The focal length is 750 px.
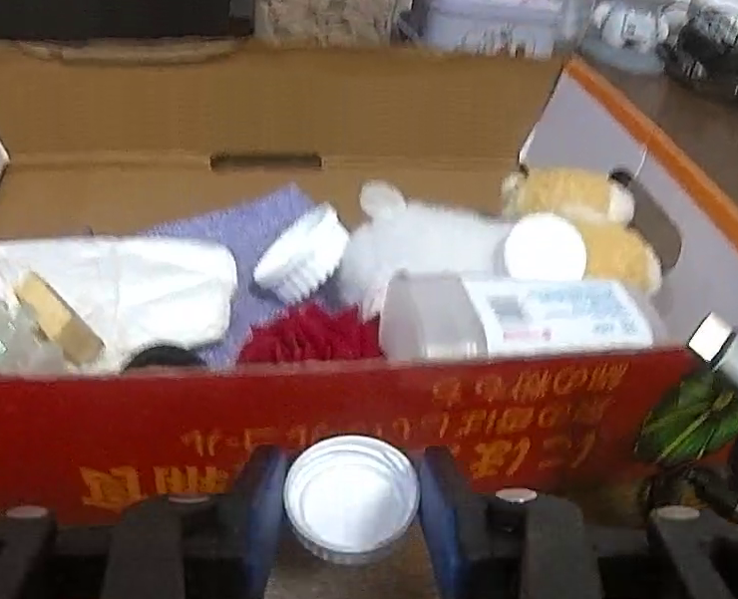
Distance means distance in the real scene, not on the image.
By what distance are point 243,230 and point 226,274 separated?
0.049 m

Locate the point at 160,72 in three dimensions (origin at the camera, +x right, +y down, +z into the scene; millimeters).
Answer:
(-103, -113, 348)

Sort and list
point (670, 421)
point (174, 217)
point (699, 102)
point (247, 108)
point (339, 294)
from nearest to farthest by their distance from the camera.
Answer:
1. point (670, 421)
2. point (339, 294)
3. point (174, 217)
4. point (247, 108)
5. point (699, 102)

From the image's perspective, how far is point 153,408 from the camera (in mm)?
174

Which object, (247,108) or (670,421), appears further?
(247,108)

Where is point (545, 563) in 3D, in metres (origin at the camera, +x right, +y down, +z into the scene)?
(0.021, 0.032, 0.085)

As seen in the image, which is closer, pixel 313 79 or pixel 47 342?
pixel 47 342

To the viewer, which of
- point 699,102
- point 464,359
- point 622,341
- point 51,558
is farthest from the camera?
point 699,102

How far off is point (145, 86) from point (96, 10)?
0.178 metres

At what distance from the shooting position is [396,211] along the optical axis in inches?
10.81

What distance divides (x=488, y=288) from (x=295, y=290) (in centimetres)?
9.2

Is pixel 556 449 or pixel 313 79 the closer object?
pixel 556 449

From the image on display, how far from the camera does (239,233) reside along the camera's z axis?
33.0cm

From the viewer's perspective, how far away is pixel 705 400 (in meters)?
0.225

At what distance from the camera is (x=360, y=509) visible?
0.129 metres

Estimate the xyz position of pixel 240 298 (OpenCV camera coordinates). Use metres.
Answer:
(-0.050, 0.000, 0.292)

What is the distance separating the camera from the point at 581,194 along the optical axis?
29.6 centimetres

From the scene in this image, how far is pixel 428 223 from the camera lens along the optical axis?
26.9cm

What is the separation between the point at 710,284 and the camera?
27.7 centimetres

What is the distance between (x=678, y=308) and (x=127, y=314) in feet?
0.718

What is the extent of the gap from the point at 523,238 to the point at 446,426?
7.8 centimetres

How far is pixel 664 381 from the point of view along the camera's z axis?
0.212 meters

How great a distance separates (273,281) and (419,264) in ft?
0.203
